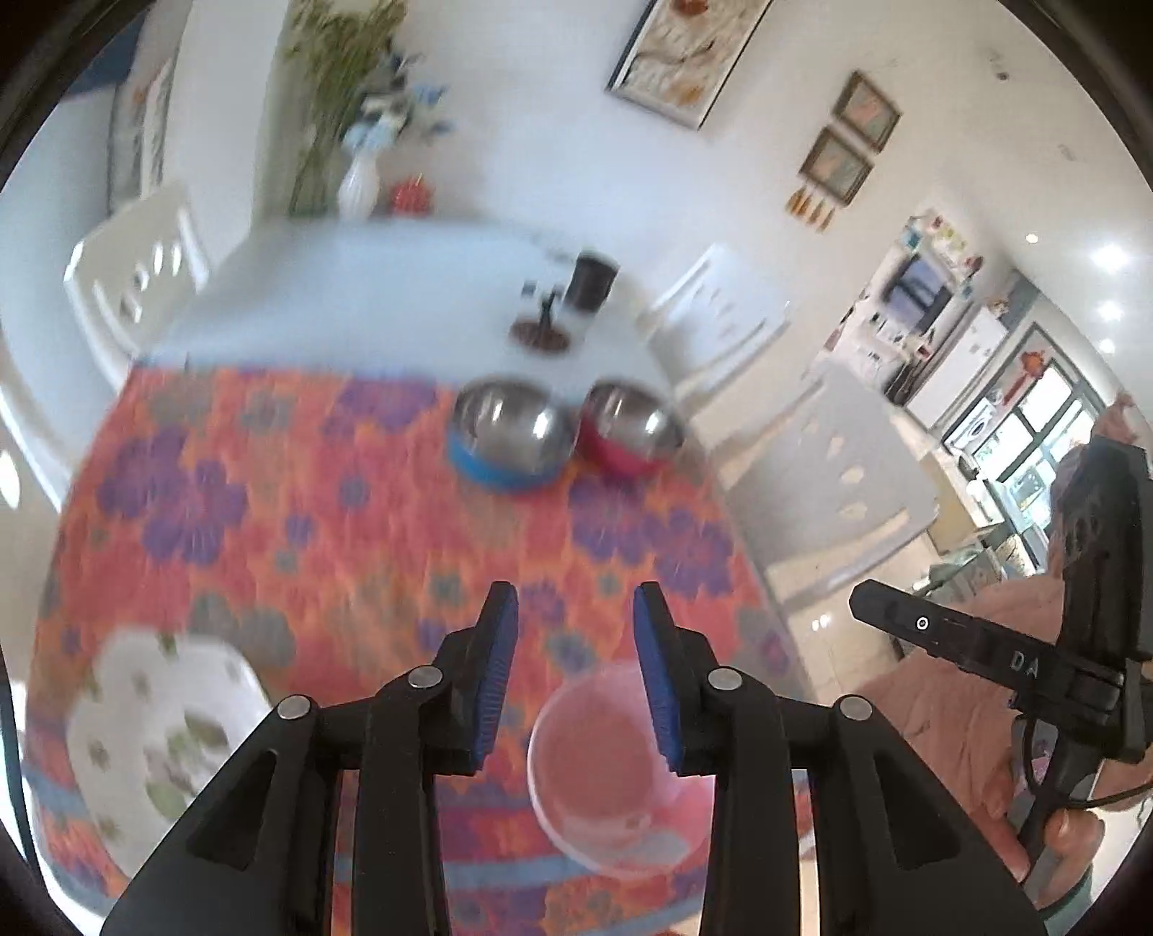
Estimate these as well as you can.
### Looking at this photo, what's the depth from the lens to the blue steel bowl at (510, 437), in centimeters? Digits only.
42.8

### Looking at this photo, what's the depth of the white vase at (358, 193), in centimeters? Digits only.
69.2

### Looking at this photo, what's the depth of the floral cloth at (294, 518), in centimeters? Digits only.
31.7

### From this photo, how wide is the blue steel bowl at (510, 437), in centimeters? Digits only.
11.2

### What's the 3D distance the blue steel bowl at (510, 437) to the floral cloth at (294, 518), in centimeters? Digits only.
21.7

